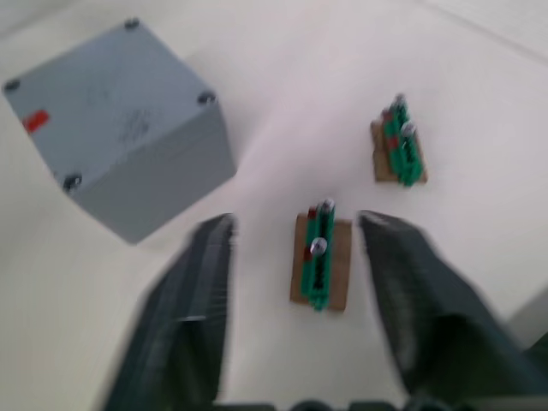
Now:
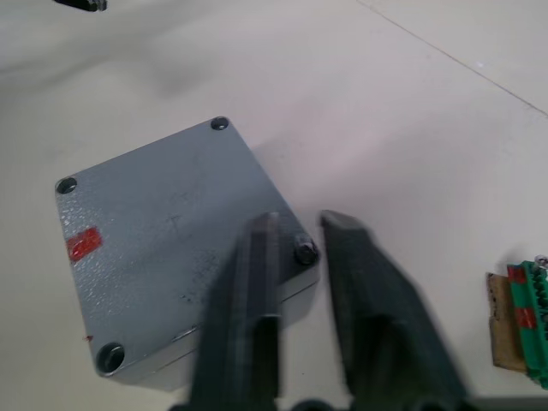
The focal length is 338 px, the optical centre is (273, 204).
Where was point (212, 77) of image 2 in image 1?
[135, 14]
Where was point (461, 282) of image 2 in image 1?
[355, 134]
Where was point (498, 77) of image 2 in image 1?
out of view
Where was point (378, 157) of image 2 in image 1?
[286, 58]
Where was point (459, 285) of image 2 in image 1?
[353, 137]
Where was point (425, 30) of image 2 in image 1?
out of view
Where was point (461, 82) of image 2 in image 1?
out of view
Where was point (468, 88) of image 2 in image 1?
out of view
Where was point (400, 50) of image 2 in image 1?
out of view
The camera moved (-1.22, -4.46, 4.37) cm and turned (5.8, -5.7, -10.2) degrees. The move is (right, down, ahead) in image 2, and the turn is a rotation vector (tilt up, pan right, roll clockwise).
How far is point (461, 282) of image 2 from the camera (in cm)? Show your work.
Same point in image 1: (355, 134)
Lens distortion: small
Without the rotation = (355, 134) rotated by (-5.8, 5.7, 10.2) degrees = (398, 186)
Shift in y = 186 − 282 = -96 px
Pixels from centre = 186 − 204 = -18 px
Depth = (focal length × move down − pixels from centre × move ahead) ÷ shift = (338 × (-4.46) − (-18) × 4.37) ÷ (-96) = (-1507.48 − (-78.66)) ÷ (-96) = -1428.82 ÷ (-96) = 14.9 cm
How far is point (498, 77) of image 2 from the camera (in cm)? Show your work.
Same point in image 1: out of view, so can't triangulate
Depth ≈ 22.3 cm
